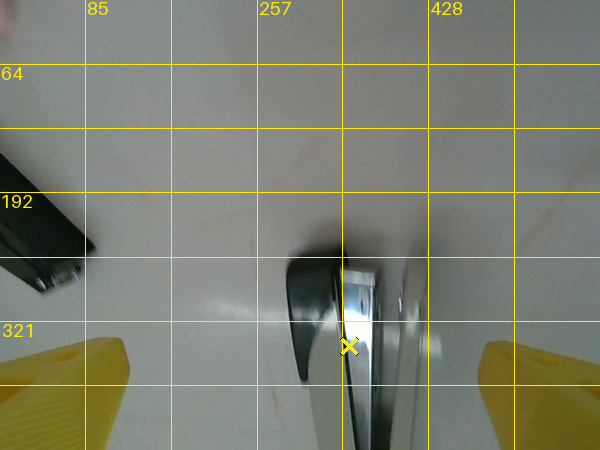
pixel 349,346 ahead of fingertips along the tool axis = 5.5 centimeters
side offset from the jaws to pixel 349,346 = 2.1 centimeters to the right
